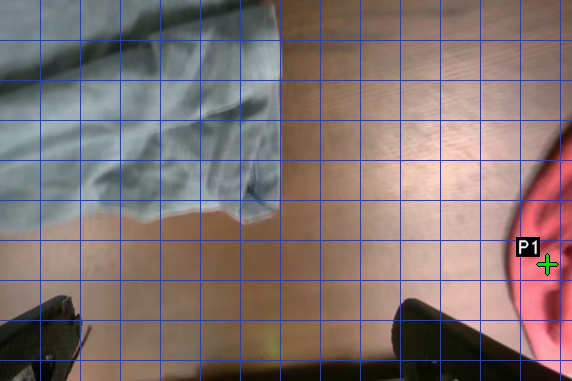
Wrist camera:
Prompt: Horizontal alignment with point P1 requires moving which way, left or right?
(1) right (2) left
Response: 1

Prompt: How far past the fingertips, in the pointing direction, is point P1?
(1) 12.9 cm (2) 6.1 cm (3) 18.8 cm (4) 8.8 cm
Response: 1

